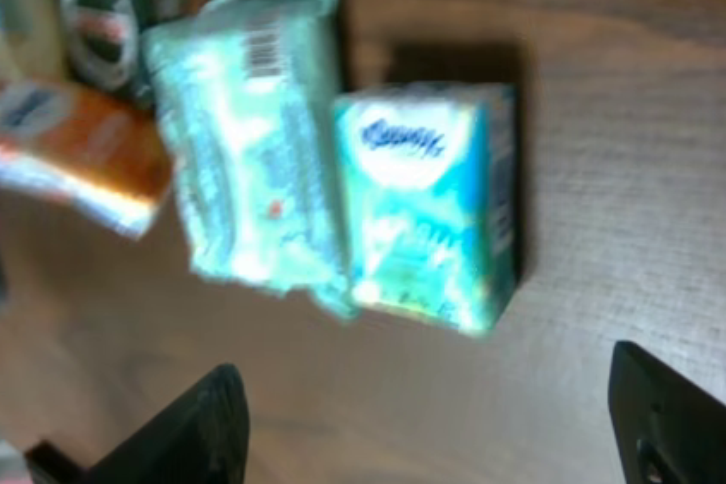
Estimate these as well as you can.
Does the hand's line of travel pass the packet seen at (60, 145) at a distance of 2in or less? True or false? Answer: false
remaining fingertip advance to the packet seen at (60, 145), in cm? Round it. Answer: approximately 14cm
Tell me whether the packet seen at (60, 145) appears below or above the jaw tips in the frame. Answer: above
